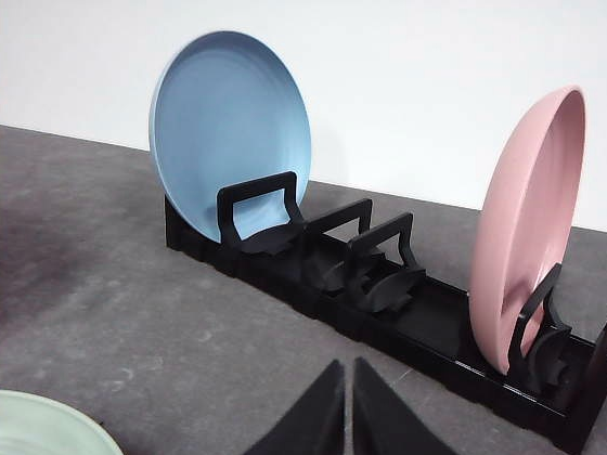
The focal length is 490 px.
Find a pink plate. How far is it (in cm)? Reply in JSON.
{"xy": [518, 216], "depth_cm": 26.3}
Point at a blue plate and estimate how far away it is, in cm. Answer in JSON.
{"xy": [227, 116], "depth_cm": 48.7}
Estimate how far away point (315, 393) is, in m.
0.10
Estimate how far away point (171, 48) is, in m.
0.71
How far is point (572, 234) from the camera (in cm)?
68.5
